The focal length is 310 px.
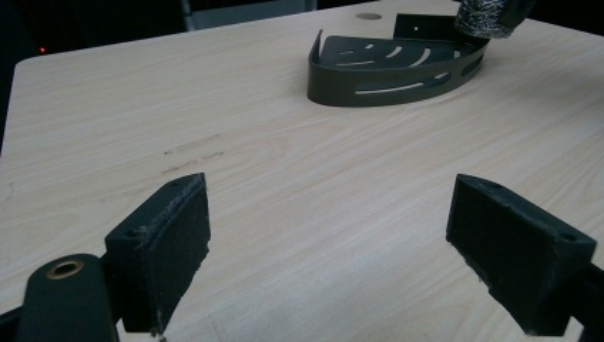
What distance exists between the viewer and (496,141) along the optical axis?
280 mm

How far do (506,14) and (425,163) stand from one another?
6.99 inches

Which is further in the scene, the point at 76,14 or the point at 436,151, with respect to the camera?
the point at 76,14

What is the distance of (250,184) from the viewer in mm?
237

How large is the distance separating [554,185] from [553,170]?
0.020m

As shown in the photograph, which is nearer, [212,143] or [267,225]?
[267,225]

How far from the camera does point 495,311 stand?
6.48 inches

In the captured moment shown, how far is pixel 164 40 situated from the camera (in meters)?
0.468

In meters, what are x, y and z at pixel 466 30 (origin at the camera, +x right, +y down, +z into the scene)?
(0.170, -0.145, 0.317)

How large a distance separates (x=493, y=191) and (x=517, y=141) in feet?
0.800

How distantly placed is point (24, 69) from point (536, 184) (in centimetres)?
57.7

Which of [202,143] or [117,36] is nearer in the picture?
[202,143]

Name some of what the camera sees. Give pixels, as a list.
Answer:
- rack [399,67]

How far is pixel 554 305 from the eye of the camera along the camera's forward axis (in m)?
0.069

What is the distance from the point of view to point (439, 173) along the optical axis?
248 millimetres

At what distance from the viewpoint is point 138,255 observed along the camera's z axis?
0.211 ft

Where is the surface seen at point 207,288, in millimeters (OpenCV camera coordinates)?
(-54, 67, 175)

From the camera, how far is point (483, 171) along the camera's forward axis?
9.82 inches
